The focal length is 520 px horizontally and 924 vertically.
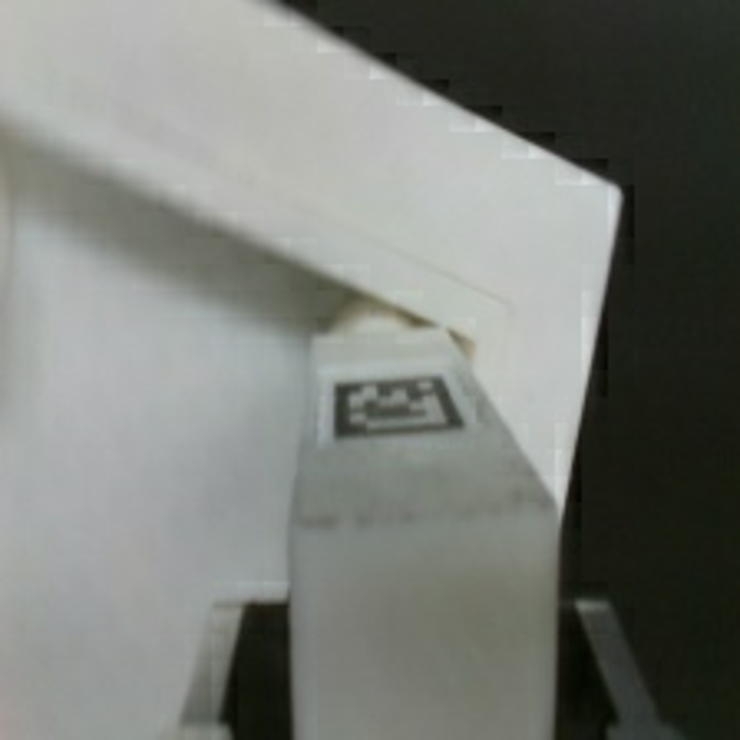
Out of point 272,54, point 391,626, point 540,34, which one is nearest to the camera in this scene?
point 391,626

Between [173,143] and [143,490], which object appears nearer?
[173,143]

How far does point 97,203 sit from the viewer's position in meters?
0.139

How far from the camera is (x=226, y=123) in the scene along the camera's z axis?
0.372ft

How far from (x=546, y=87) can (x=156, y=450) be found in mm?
123

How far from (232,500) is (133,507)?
0.028 metres

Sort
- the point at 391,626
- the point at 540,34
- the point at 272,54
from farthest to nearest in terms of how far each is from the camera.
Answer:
the point at 540,34 → the point at 272,54 → the point at 391,626

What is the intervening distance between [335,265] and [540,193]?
0.157 feet

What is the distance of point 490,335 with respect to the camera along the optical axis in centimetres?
12.2

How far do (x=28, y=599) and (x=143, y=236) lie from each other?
0.071 m

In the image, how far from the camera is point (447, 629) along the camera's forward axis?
63mm

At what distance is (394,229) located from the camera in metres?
0.118

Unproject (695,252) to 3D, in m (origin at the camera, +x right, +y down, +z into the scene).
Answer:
(0.093, -0.018, 0.152)

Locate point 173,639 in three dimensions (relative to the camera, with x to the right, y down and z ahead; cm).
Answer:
(-6.0, 4.6, 15.5)

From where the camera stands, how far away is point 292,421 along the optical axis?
5.87 inches

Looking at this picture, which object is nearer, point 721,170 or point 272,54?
point 272,54

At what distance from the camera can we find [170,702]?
0.516 ft

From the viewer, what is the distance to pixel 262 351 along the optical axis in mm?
146

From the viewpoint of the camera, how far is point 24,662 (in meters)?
0.154

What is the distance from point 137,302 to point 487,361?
0.094 meters

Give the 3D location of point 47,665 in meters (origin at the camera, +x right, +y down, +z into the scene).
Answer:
(-0.097, 0.050, 0.155)

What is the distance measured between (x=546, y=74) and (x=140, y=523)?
13.5cm

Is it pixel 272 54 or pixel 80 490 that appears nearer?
pixel 272 54
